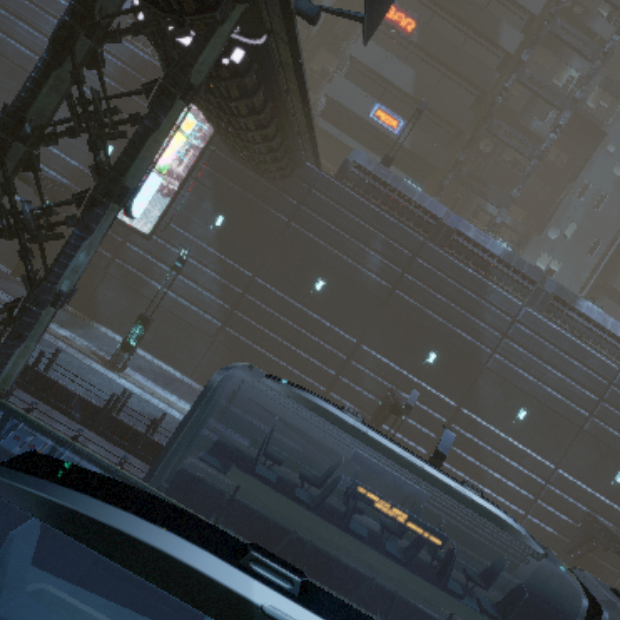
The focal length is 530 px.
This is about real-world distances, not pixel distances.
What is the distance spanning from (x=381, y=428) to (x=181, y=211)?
14.4m

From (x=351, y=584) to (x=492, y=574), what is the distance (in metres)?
3.05

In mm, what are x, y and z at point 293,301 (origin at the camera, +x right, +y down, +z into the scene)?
(-664, -325, 26495)

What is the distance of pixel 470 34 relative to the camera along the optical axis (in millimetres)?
35721

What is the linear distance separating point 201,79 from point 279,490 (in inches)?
397

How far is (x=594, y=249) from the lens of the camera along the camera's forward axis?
3761cm

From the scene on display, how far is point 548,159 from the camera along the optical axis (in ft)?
139

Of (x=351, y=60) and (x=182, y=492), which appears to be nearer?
(x=182, y=492)

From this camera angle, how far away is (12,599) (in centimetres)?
442

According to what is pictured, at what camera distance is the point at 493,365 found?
2566 centimetres

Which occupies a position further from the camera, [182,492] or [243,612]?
[182,492]

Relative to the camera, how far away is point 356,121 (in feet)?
119

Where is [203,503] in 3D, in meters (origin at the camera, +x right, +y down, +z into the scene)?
(-2.23, 4.19, 11.61)

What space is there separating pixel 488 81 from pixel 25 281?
32.0m

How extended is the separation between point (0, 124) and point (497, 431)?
2286 centimetres

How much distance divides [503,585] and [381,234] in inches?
697

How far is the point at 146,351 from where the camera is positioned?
2722 centimetres

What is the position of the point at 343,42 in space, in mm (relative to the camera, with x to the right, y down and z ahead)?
(2598, -18548, 38626)

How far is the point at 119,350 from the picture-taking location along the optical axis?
2213 centimetres

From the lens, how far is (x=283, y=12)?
528 inches

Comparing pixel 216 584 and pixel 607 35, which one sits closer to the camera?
pixel 216 584

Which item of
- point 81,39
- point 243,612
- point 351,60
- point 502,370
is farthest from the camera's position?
point 351,60

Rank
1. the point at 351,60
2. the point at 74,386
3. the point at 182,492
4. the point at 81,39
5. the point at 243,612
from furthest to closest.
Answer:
1. the point at 351,60
2. the point at 74,386
3. the point at 81,39
4. the point at 182,492
5. the point at 243,612
